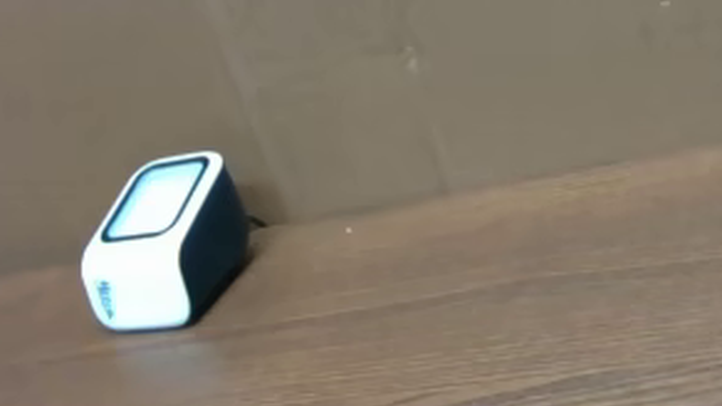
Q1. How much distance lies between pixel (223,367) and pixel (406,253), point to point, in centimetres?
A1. 15.1 cm

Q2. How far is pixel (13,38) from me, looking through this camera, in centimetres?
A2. 72.3 cm

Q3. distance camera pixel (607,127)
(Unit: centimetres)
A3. 59.6 cm

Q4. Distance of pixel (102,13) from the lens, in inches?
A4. 26.8 in

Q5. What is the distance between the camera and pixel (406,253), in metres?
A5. 0.585 m

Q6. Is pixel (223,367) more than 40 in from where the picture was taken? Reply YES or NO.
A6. NO

